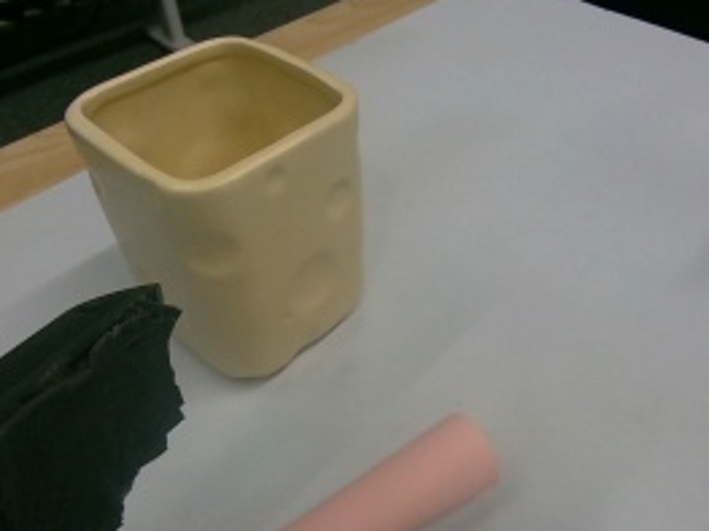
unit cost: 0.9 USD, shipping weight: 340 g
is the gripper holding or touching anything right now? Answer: No, nothing appears to be held or touched.
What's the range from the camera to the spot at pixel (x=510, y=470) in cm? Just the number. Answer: 22.8
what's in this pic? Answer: A pale yellow square cup with round dimples stands on a white surface, with a pink rod-like object and a dark, ragged-edged piece in the foreground.
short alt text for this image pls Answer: Yellow dimpled cup on white tabletop
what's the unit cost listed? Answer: 0.9 USD
